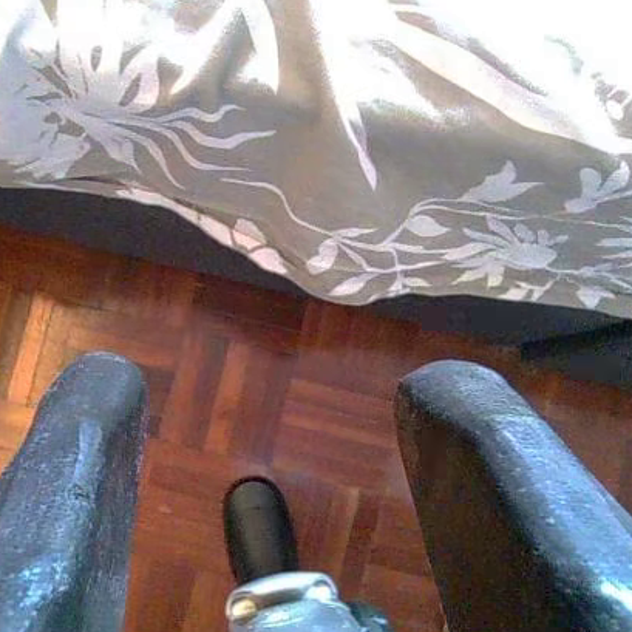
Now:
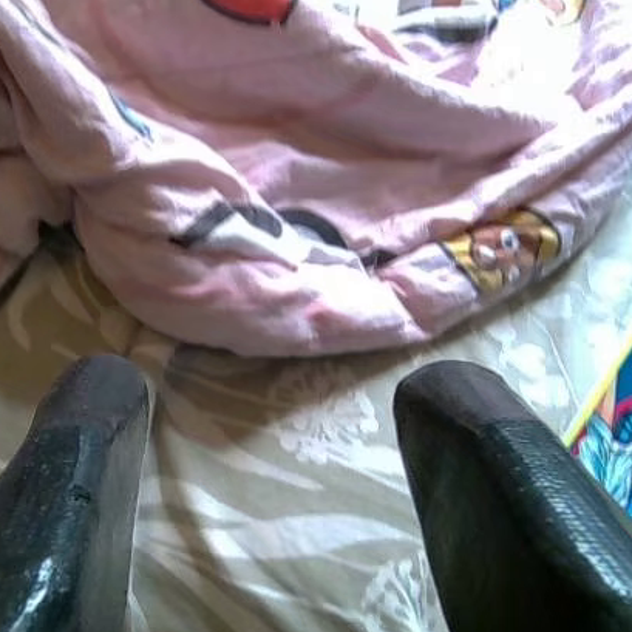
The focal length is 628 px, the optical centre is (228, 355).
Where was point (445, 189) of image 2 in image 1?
out of view
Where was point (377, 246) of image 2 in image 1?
out of view
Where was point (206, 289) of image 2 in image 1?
out of view
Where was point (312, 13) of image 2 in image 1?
out of view
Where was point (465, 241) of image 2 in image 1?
out of view
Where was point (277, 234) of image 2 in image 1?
out of view
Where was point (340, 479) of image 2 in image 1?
out of view
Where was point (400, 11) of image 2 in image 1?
out of view
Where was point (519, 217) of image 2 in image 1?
out of view
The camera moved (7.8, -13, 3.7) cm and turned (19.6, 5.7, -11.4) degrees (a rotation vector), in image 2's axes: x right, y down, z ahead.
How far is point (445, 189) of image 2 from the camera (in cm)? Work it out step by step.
Same point in image 1: out of view, so can't triangulate
Estimated depth ~ 37.2 cm
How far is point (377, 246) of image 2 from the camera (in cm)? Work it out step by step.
Same point in image 1: out of view, so can't triangulate
Estimated depth ~ 35.4 cm
